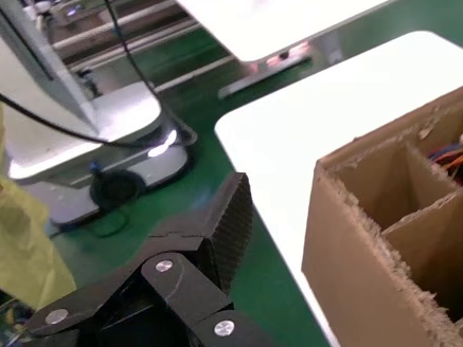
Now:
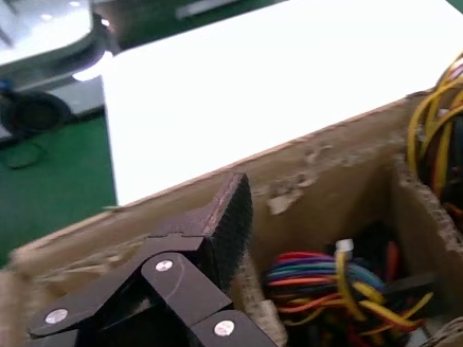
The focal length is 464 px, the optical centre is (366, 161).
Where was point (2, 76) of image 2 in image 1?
[93, 159]
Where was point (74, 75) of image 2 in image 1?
[148, 152]
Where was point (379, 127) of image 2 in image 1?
out of view
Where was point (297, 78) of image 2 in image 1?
[362, 114]
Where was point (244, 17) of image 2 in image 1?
[310, 79]
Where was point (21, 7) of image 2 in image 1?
[100, 103]
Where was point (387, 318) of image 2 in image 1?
out of view
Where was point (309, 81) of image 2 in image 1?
[372, 115]
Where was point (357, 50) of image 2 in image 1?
[402, 90]
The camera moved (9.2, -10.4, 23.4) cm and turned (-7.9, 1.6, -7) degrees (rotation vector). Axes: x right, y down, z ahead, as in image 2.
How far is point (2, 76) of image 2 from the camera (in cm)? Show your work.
Match in image 1: (93, 159)
Lens distortion: too large to triangulate
Estimated depth: about 143.5 cm
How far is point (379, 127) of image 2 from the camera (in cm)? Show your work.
Match in image 1: out of view, so can't triangulate
Estimated depth: about 23.3 cm
